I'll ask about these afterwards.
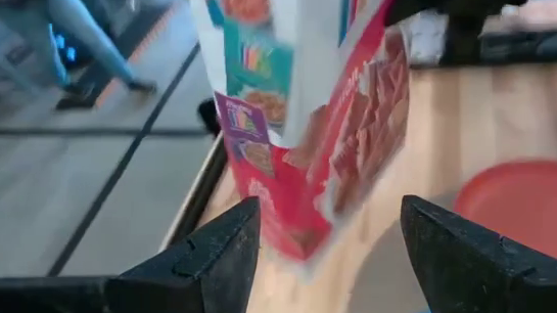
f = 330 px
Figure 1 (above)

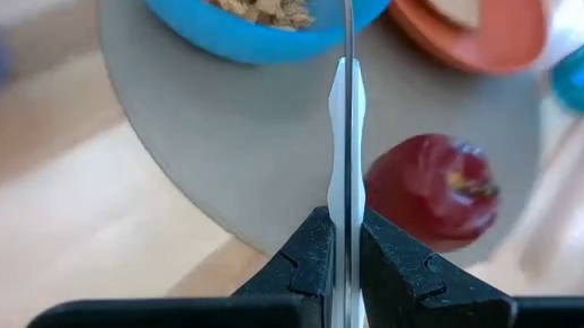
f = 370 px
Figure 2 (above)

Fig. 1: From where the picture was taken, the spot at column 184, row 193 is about 1.702 m away.
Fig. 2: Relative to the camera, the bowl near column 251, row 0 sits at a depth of 0.245 m.
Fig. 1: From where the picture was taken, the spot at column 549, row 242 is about 0.325 m away.
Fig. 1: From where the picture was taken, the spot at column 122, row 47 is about 3.048 m away.
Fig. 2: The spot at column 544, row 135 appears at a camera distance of 0.324 m.
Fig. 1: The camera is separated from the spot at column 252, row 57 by 0.158 m.
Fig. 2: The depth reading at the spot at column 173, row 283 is 0.197 m.
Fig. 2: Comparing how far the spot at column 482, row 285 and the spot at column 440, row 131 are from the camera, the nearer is the spot at column 482, row 285.
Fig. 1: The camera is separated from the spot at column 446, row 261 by 0.076 m.
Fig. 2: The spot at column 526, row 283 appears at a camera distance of 0.269 m.
